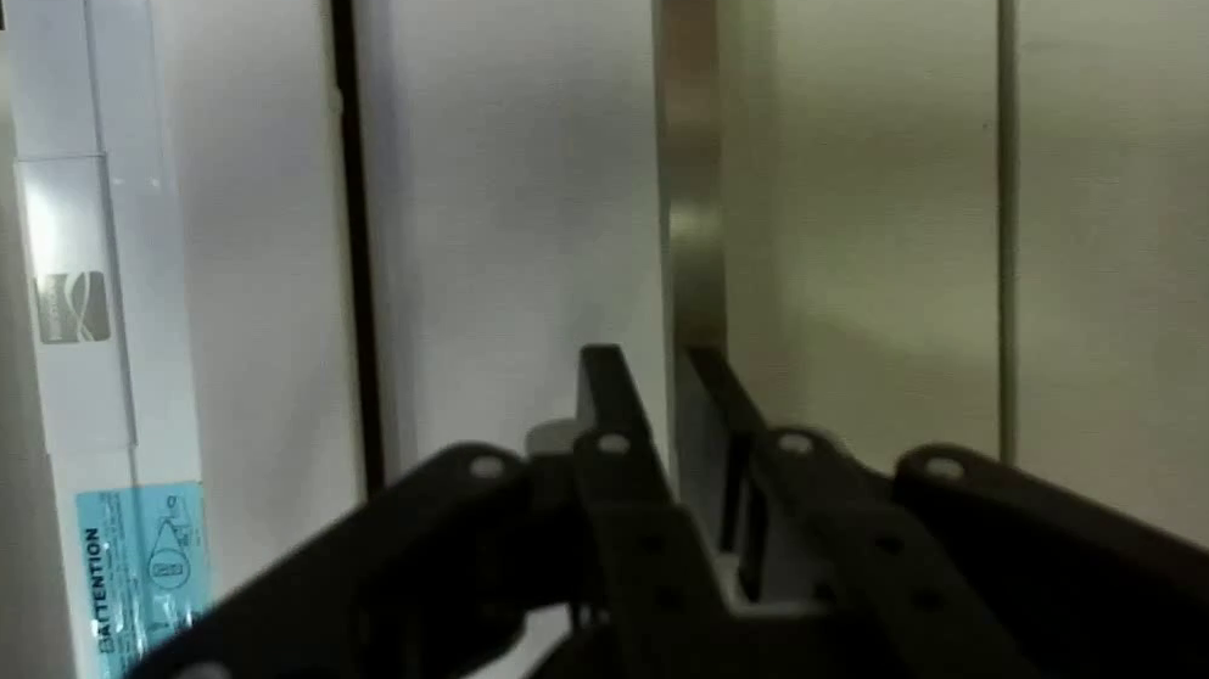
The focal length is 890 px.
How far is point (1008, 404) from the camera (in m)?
0.22
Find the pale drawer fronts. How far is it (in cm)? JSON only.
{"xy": [866, 157], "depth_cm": 20.9}
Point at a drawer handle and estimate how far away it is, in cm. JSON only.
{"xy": [688, 168], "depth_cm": 19.9}
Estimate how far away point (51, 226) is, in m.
0.38
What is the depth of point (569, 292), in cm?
21.2
